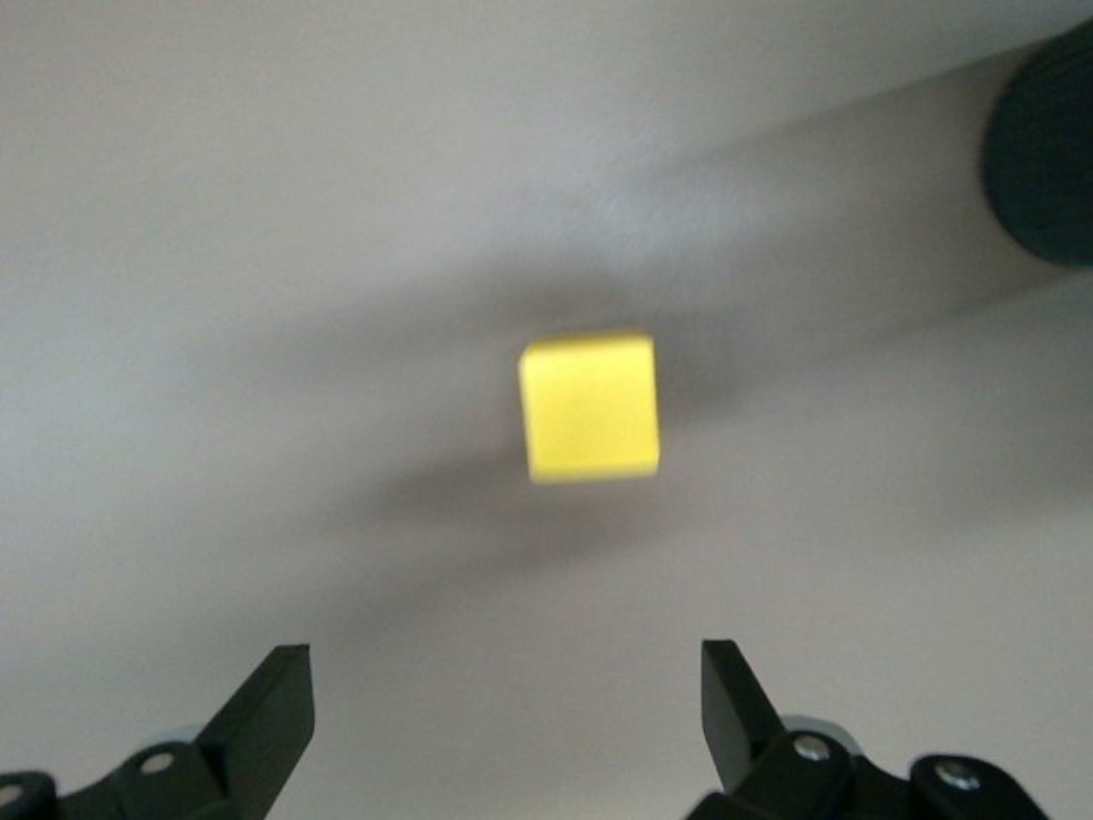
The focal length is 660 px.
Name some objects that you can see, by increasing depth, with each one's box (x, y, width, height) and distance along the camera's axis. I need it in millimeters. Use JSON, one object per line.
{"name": "dark round object", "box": [982, 20, 111, 246], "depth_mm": 242}
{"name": "yellow cube", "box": [519, 331, 140, 151], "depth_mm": 252}

